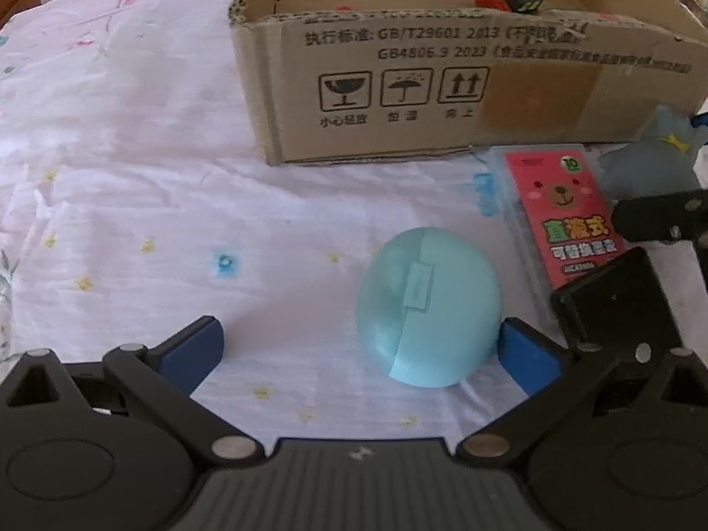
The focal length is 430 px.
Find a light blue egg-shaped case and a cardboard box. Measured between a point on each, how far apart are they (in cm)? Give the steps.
Light blue egg-shaped case: at (427, 306), depth ~ 13.2 cm
Cardboard box: at (480, 85), depth ~ 16.4 cm
Gap across the image ~ 8.6 cm
Depth gap = 16.4 - 13.2 = 3.2 cm
Distance = sqrt(gap across the image**2 + depth gap**2) = sqrt(8.6**2 + 3.2**2) = 9.2 cm
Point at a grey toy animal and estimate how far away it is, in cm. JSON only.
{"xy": [647, 168], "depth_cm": 15.5}
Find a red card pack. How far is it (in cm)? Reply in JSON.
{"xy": [567, 214], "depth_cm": 17.2}
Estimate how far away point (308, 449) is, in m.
0.059
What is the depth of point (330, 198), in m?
0.184
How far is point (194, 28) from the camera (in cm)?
25.9
